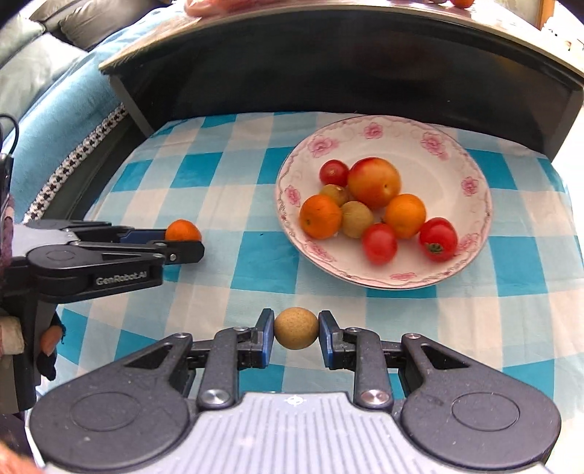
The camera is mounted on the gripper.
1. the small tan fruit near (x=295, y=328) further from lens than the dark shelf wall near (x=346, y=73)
no
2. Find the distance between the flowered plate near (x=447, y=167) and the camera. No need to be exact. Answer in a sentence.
I'd estimate 0.22 m.
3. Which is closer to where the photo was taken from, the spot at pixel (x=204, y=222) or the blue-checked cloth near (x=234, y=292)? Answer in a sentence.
The blue-checked cloth near (x=234, y=292) is closest.
